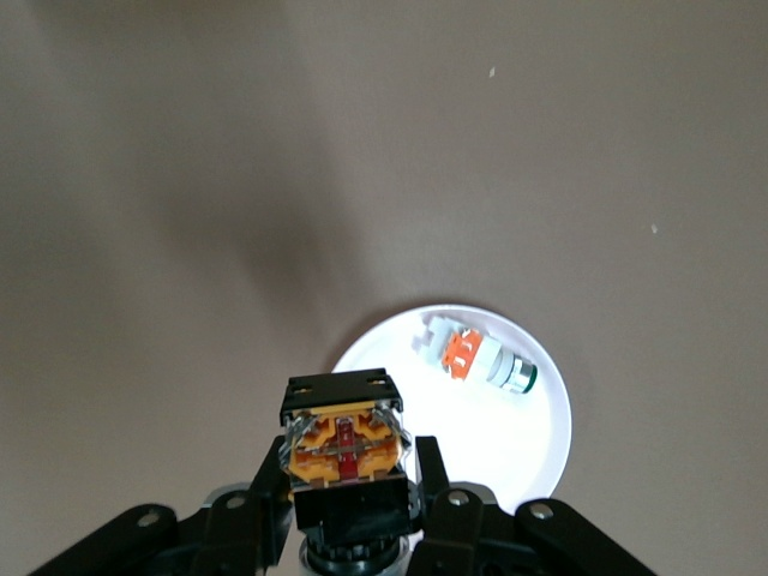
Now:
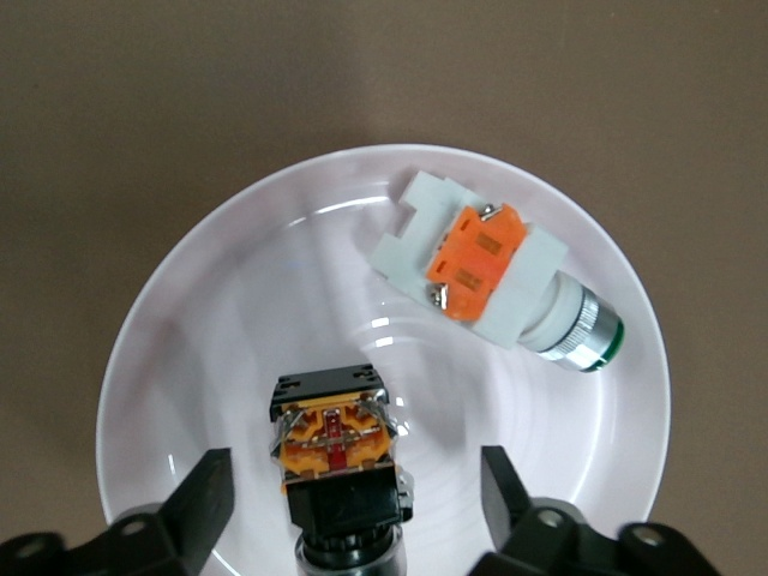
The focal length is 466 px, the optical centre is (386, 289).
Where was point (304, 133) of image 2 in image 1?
[382, 302]
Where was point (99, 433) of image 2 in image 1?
hidden
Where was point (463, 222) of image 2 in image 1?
[454, 338]
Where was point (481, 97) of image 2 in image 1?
[459, 271]
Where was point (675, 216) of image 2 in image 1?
[567, 306]
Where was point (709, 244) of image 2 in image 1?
[589, 316]
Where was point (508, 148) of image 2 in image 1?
[475, 291]
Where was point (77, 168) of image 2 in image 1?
[293, 334]
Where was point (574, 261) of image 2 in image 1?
[512, 341]
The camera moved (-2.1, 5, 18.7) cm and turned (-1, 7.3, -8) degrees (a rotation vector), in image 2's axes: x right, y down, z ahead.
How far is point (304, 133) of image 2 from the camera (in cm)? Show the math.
Same point in image 1: (382, 302)
Lens distortion: small
Corrected for the turn = (382, 302) rotated by (1, -7.3, 8) degrees = (321, 289)
Parallax in y = 289 - 133 = 156 px
Pixels from centre = 289 - 289 = 0 px
Depth = (focal length · move down - pixels from centre · move ahead) / parallax = (466 · 5 - 0 · 18.7) / 156 = (2330 - 0) / 156 = 2330 / 156 = 14.9 cm
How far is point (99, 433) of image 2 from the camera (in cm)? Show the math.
Same point in image 1: hidden, so can't triangulate
Estimated depth ≈ 13.2 cm
